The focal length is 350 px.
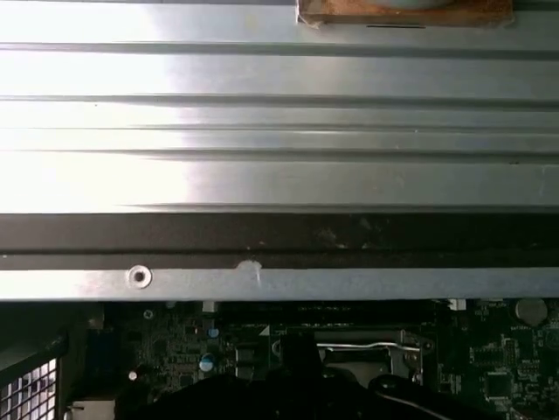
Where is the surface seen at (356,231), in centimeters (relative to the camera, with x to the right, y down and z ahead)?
(1.7, 0.4, 7.3)

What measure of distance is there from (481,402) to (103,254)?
0.811ft

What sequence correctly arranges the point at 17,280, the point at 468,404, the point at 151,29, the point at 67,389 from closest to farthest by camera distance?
1. the point at 17,280
2. the point at 67,389
3. the point at 468,404
4. the point at 151,29

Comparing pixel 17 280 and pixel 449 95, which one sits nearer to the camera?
pixel 17 280

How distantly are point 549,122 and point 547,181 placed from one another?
0.144ft

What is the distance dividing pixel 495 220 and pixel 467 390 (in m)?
0.196

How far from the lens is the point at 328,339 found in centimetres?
21.7

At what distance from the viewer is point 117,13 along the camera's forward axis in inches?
9.91

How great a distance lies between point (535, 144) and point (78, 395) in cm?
34.4

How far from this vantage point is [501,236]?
0.242ft

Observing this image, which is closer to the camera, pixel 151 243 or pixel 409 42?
pixel 151 243

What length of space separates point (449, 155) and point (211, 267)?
23.6 cm

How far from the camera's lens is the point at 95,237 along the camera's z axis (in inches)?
2.84

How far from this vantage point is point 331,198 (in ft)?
0.817

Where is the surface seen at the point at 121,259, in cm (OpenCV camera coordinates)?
(-3.3, 1.0, 7.3)

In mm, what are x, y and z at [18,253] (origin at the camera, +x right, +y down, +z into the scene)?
(-54, 8, 72)

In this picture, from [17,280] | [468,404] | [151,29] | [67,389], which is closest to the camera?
[17,280]

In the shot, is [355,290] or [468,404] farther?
[468,404]

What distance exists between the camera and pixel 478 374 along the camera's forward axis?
0.718 feet

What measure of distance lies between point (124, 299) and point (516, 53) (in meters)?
0.315

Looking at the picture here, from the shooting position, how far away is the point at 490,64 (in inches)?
10.11

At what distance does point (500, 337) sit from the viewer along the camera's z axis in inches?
8.71

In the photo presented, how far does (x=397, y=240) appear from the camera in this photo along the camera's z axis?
0.073 metres
